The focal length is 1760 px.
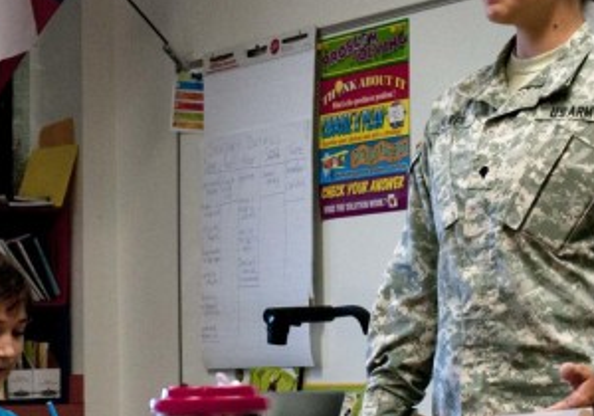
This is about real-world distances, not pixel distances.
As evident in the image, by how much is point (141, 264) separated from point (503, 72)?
3.16m

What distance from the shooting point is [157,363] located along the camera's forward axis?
5.64 metres

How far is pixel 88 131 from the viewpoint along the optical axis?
18.9ft

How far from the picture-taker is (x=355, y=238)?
4887 millimetres

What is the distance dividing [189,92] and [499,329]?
304cm

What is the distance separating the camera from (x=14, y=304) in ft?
9.53

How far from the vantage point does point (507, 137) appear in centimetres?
260

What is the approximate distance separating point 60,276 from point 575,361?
3.49 m

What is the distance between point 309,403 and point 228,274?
171 cm

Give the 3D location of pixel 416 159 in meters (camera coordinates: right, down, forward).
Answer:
(0.19, -0.08, 2.78)

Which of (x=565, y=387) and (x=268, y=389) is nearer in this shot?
(x=565, y=387)

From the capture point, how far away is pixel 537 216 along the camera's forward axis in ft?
8.30

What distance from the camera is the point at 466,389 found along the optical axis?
2.57 meters

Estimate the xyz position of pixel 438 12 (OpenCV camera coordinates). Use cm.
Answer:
(37, -51, 465)

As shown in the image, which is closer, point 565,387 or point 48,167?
point 565,387

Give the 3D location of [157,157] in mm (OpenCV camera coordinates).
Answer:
(-451, -164, 5673)

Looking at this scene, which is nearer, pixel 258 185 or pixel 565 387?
pixel 565 387

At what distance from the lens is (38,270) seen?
574cm

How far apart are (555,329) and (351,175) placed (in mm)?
2416

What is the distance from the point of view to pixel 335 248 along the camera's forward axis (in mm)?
4953

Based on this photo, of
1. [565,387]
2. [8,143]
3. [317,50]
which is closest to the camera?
[565,387]

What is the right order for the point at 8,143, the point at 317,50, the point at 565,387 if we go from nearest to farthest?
the point at 565,387 < the point at 317,50 < the point at 8,143

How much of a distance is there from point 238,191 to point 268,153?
175 millimetres
